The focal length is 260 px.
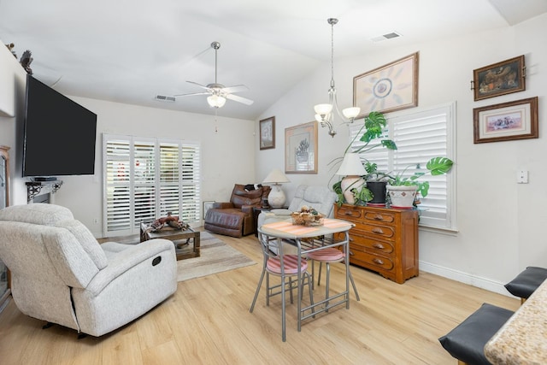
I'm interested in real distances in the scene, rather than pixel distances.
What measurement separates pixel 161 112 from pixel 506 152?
18.8ft

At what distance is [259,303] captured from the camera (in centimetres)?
252

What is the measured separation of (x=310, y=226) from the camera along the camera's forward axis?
2.32 meters

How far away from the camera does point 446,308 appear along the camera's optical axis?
2.39m

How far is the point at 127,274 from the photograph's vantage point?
6.77 feet

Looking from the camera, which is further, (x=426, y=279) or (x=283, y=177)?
(x=283, y=177)

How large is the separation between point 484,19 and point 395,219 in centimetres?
216

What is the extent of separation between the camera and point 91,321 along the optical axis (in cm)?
185

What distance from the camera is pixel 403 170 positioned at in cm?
340

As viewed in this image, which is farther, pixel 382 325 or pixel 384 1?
pixel 384 1

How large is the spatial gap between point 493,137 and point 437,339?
207 cm

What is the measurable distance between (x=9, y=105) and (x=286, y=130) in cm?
415

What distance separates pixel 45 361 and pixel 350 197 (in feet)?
10.6

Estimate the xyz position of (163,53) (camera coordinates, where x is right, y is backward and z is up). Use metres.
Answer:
(-1.62, -3.81, 1.91)

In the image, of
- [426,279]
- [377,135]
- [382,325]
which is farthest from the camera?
[377,135]

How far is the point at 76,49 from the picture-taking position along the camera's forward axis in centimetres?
351

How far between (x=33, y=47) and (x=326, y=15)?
3.73 m

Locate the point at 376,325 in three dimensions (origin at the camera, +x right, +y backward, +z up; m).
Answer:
(0.85, -2.13, -1.18)

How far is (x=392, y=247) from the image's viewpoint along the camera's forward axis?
2965 mm

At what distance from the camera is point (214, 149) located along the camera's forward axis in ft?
20.5

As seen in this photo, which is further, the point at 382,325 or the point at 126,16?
the point at 126,16

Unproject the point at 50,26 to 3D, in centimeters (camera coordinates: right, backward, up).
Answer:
(-266, -308, 186)

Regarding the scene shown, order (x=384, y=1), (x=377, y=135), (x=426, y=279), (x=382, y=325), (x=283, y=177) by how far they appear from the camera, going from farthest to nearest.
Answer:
(x=283, y=177)
(x=377, y=135)
(x=426, y=279)
(x=384, y=1)
(x=382, y=325)
